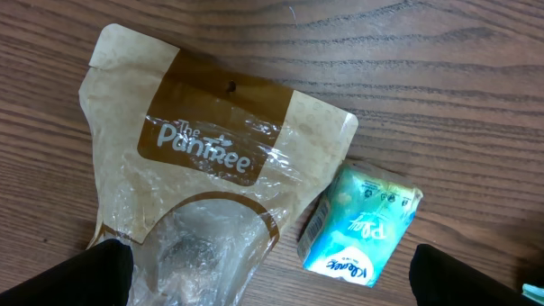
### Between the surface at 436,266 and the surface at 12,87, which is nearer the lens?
The surface at 436,266 sits closer.

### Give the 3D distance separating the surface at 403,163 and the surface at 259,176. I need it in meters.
roughly 0.096 m

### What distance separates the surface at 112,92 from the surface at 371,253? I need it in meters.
~0.180 m

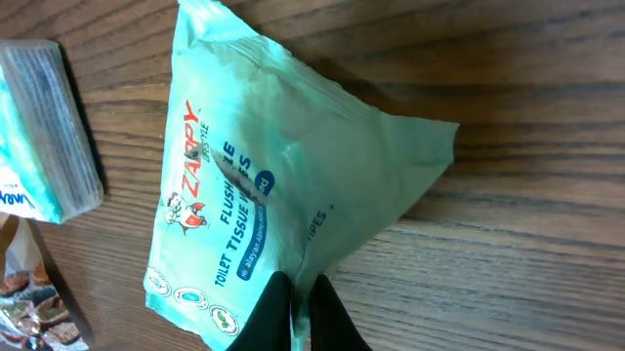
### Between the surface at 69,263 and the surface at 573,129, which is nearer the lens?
The surface at 573,129 sits closer.

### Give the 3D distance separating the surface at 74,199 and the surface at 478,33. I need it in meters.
roughly 0.167 m

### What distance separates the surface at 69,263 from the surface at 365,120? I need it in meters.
~0.217 m

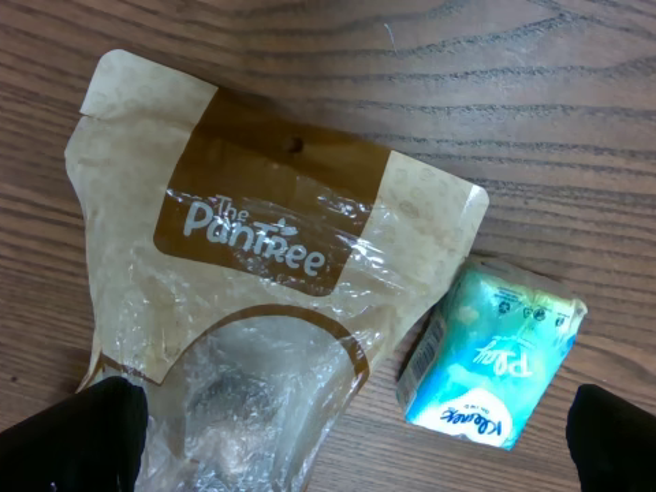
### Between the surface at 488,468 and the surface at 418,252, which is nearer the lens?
The surface at 418,252 sits closer.

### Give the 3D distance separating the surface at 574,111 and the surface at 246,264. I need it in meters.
roughly 0.140 m

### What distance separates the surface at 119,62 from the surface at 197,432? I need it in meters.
~0.148 m

